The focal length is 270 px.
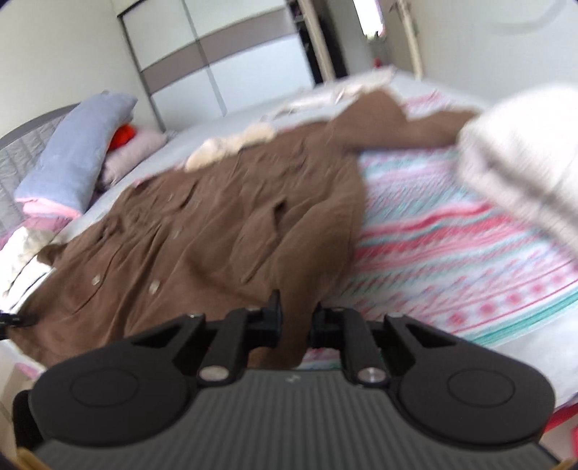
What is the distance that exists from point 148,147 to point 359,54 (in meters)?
3.269

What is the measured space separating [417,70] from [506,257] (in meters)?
2.196

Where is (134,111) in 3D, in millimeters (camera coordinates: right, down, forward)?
(-1454, -1123, 1940)

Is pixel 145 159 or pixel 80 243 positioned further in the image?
pixel 145 159

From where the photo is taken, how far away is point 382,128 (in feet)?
1.251

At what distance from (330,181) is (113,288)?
32.5 cm

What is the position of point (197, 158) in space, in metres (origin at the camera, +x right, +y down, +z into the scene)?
(-0.236, -0.185, 0.609)

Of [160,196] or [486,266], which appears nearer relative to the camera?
[486,266]

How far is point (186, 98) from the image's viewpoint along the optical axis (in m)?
2.144

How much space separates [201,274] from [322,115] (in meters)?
0.685

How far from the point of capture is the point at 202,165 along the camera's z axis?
1.972 feet

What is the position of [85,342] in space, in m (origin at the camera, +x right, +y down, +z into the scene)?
(-0.257, 0.134, 0.235)

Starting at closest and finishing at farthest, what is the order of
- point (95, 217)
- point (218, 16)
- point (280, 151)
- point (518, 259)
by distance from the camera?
point (518, 259) < point (280, 151) < point (95, 217) < point (218, 16)

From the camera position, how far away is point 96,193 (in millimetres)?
1042

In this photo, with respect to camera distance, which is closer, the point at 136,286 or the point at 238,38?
the point at 136,286

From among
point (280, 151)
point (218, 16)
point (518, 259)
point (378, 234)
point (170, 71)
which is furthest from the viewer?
point (170, 71)

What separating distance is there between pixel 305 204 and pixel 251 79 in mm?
2188

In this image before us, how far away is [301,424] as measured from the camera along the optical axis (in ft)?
0.137

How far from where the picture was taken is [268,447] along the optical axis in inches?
1.42

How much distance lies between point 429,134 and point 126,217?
632mm

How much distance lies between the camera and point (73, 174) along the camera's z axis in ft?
2.823

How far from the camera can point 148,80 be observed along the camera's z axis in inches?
79.26

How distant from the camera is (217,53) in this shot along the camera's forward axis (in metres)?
1.875
